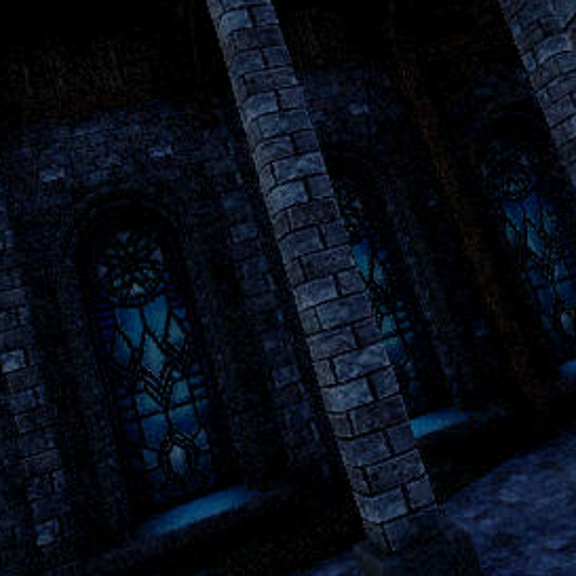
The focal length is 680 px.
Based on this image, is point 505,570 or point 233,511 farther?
point 233,511

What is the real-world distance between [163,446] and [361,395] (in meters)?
4.38

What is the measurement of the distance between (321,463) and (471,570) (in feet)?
12.4

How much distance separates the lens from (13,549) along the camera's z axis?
26.6ft

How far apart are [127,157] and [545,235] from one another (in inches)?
256

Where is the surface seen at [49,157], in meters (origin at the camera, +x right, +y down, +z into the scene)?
(-3.15, -1.77, 8.76)

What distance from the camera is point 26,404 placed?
8266mm

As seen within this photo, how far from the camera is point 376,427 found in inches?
209

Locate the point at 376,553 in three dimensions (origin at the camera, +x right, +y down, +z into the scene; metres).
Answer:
(0.65, 1.90, 5.36)

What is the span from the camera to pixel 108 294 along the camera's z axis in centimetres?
908

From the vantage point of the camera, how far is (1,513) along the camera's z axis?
26.7ft

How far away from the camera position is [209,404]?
916 cm

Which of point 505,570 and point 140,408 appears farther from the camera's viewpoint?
point 140,408

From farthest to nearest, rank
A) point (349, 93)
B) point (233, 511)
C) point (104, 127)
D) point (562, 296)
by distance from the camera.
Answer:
point (562, 296)
point (349, 93)
point (104, 127)
point (233, 511)

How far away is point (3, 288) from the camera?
8.37 meters

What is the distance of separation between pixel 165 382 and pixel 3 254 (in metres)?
2.61

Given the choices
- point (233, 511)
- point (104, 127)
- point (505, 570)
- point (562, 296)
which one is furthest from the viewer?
point (562, 296)

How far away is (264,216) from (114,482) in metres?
3.74

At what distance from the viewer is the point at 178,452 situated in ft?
29.5

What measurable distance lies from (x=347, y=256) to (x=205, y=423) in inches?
173

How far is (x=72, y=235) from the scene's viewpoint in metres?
8.63

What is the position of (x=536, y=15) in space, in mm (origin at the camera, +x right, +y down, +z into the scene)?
(2458, -2701, 6289)

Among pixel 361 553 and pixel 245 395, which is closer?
pixel 361 553
